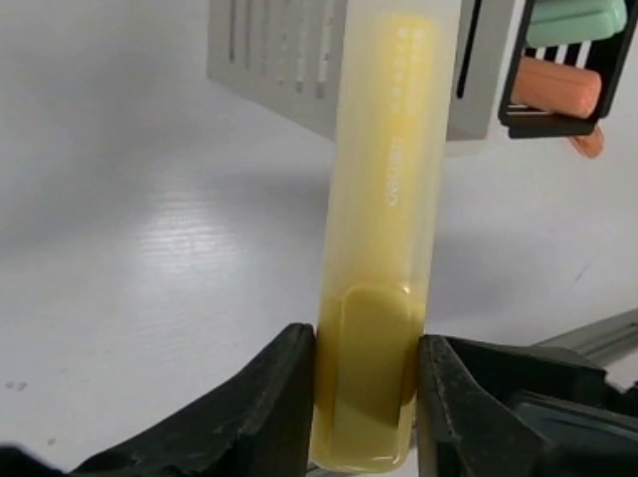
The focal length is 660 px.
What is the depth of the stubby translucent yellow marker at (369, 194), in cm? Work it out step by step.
True size: about 2.2 cm
Endpoints: (332, 191), (435, 201)
Apparent size = sqrt((435 - 332)^2 + (201 - 191)^2) = 103 px
Depth = focal length * true size / apparent size = 660 * 2.2 / 103 = 14.1 cm
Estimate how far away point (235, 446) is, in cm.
7.9
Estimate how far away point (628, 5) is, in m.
0.306
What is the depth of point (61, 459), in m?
0.332
